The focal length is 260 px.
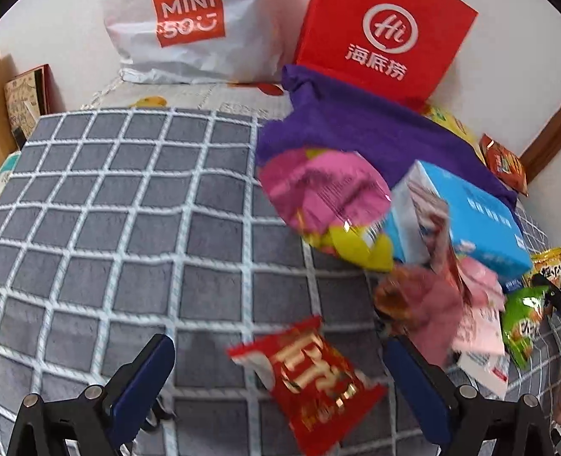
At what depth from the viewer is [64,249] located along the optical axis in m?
0.132

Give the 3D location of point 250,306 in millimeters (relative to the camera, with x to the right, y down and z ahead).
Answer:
(-17, 45, 145)

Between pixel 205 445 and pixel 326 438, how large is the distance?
0.060m

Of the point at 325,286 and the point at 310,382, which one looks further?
the point at 325,286

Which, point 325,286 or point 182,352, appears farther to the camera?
point 325,286

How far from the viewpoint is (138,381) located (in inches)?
2.58

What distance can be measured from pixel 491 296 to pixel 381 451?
13.9cm

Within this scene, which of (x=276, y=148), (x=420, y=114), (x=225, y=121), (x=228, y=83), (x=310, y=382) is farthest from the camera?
(x=420, y=114)

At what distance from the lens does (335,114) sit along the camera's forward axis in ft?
1.072

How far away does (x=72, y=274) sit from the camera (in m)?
0.125

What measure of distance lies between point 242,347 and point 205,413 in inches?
1.61

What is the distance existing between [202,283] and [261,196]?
0.085m

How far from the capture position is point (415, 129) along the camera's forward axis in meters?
0.373

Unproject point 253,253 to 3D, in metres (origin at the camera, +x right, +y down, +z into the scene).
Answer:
(-0.017, 0.016, 0.168)

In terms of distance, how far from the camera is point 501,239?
170 millimetres

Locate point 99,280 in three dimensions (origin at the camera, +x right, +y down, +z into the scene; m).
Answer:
(-0.111, 0.028, 0.129)

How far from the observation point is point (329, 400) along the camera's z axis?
95mm

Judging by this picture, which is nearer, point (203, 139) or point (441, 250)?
point (441, 250)

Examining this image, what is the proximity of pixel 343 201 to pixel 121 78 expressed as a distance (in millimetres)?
393

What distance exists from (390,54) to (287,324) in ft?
1.306

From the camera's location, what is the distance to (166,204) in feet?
0.570

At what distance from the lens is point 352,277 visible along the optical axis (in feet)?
0.569

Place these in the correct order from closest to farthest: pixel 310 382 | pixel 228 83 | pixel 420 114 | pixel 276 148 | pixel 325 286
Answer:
1. pixel 310 382
2. pixel 325 286
3. pixel 276 148
4. pixel 228 83
5. pixel 420 114
